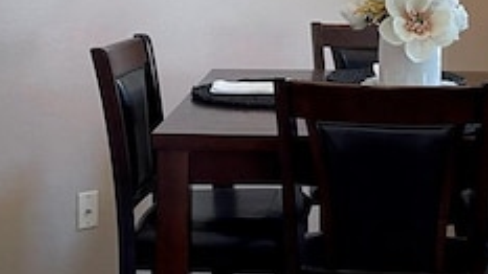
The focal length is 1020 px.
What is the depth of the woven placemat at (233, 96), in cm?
245.1
